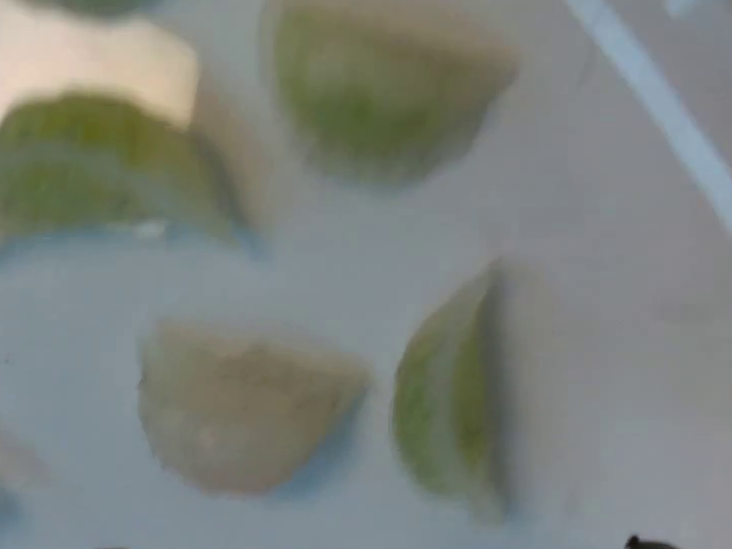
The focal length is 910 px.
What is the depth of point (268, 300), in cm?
18.7
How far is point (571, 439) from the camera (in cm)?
18.1
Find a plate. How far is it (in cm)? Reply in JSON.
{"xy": [717, 323], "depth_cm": 17.3}
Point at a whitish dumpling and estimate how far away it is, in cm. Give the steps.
Location: (242, 399)
Edges: (139, 395), (328, 434)
Apparent size = √((328 - 139)² + (434 - 395)²) = 193 px
True size ≈ 4.1 cm
Distance = focal length × true size / apparent size = 910 × 4.1 / 193 = 19.3 cm
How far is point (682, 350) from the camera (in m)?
0.17
